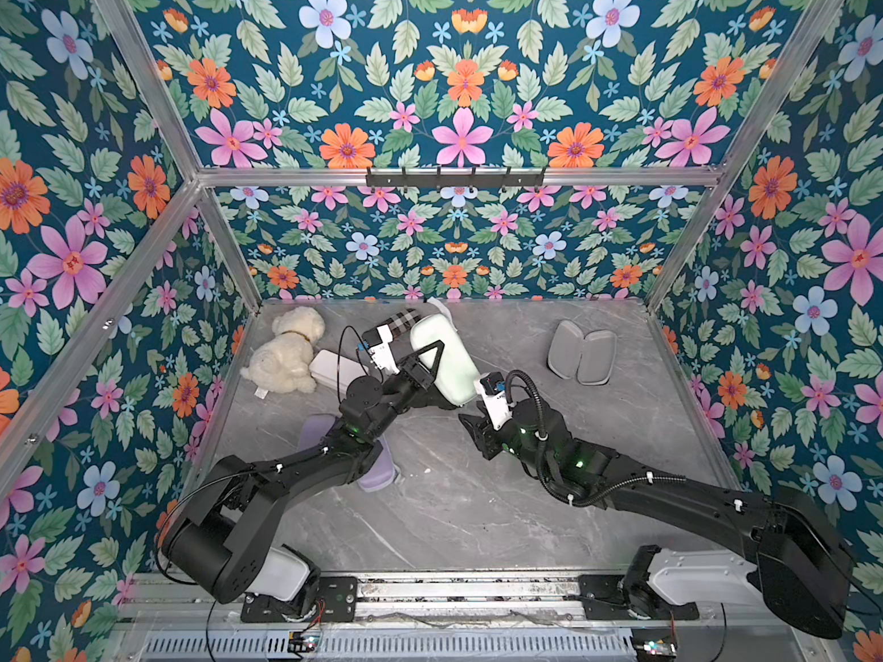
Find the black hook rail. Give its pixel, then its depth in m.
(439, 180), 0.948 m
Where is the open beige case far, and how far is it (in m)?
(589, 358), 1.098 m
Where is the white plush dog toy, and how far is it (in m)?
(279, 362), 0.981 m
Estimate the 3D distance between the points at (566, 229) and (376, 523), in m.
0.842
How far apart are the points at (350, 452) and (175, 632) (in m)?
0.475
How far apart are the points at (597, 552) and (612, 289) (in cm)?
74.4
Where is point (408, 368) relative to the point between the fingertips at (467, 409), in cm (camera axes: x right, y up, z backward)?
-10.8, 8.5, 9.5
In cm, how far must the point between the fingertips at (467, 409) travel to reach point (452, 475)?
19.5
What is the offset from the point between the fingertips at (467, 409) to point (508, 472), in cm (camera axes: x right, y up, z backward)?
9.7, -15.3, -10.9
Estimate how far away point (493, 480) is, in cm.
89.6
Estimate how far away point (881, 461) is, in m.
0.646
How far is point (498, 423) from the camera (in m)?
0.706
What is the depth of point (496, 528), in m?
0.837
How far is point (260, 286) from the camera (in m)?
1.229
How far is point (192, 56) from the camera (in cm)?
77.8
